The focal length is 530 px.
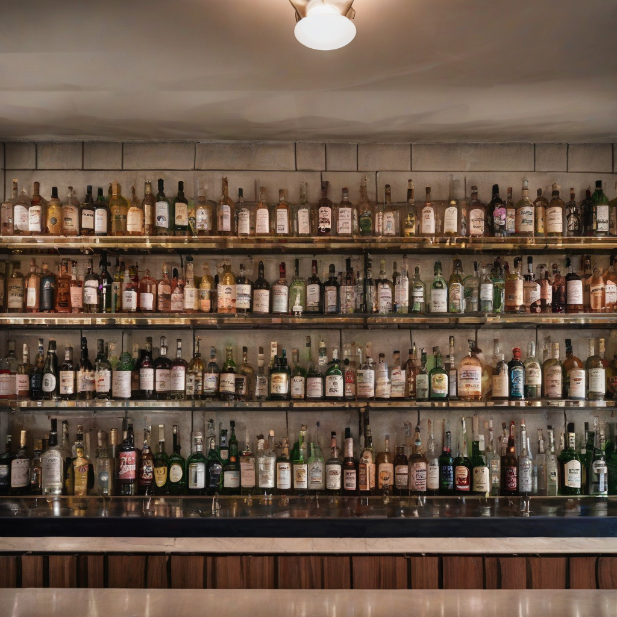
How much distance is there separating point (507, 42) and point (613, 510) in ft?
7.28

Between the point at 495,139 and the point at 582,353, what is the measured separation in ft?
4.37

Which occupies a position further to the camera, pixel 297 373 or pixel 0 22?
pixel 297 373

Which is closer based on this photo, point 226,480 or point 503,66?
point 503,66

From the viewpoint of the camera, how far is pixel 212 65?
7.29 feet

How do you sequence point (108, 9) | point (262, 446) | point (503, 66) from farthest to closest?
point (262, 446) → point (503, 66) → point (108, 9)

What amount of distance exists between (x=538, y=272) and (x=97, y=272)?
256 cm

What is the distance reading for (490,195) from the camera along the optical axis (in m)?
3.12

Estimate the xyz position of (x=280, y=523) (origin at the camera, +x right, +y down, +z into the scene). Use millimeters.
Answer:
(-131, 1004, 2496)

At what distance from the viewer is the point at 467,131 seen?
293 centimetres

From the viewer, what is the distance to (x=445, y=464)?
2889 millimetres

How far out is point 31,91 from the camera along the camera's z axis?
246 centimetres

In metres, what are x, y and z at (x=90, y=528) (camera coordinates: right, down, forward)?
(-1.02, 1.03, 2.49)

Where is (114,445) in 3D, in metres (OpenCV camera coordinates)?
(-1.04, 0.74, 2.87)

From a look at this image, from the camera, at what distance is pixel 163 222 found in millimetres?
2904

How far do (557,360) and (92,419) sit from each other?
2.61 meters

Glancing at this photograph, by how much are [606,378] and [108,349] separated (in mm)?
2823

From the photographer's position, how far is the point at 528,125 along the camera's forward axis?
2.85 metres

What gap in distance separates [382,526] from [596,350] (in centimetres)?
164

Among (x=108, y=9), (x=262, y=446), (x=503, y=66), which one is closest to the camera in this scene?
(x=108, y=9)

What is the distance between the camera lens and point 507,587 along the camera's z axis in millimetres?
2346

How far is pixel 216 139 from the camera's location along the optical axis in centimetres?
308

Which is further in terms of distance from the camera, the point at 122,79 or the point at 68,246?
the point at 68,246
